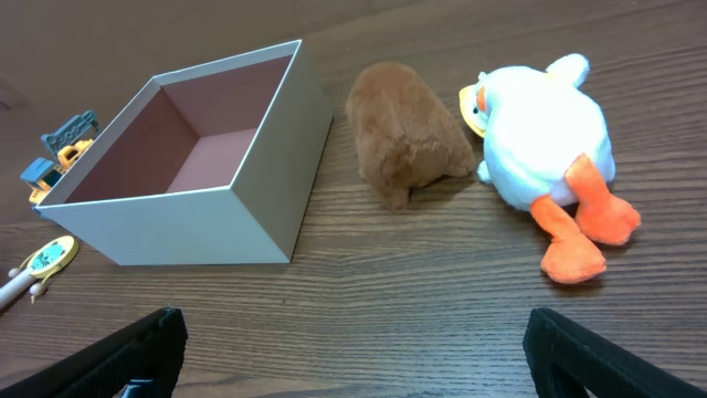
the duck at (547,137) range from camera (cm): 21.0
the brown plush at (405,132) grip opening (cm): 7.1
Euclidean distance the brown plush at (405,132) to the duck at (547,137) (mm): 86
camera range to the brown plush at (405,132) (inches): 9.6
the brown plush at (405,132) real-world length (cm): 10.0
